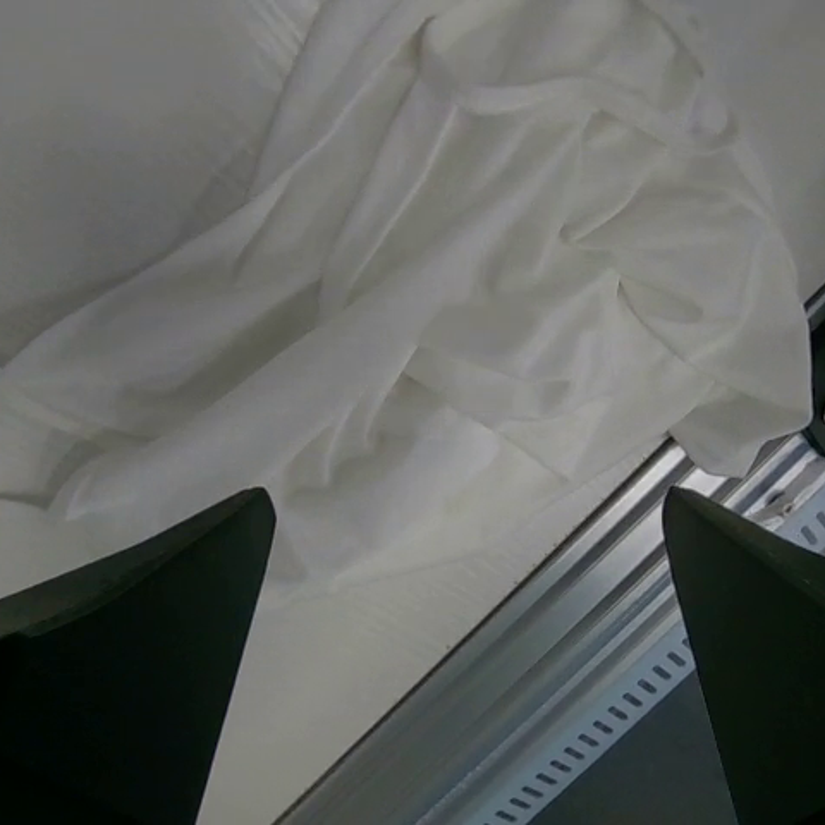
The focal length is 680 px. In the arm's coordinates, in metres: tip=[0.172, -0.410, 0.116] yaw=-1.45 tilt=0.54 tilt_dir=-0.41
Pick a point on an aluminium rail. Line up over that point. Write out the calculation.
Aluminium rail: pixel (641, 568)
Spot straight below the gripper: (393, 370)
Gap right in the picture ~ 0.121 m
Gap up in the picture ~ -0.125 m
Picture right, in the arm's axes = (cos(yaw), sin(yaw)) = (cos(-1.45), sin(-1.45)) = (0.121, -0.993)
Picture up, in the arm's axes = (-sin(yaw), cos(yaw)) = (0.993, 0.121)
Move = gap right * picture right + gap up * picture up = 0.121 * (0.121, -0.993) + (-0.125) * (0.993, 0.121) = (-0.109, -0.135) m
Goal = tip + move = (0.172, -0.410) + (-0.109, -0.135) = (0.063, -0.545) m
Length of the move = sqrt((-0.109)**2 + (-0.135)**2) = 0.174 m
Already lined up (within 0.02 m)? 0.174 >= 0.02, so no
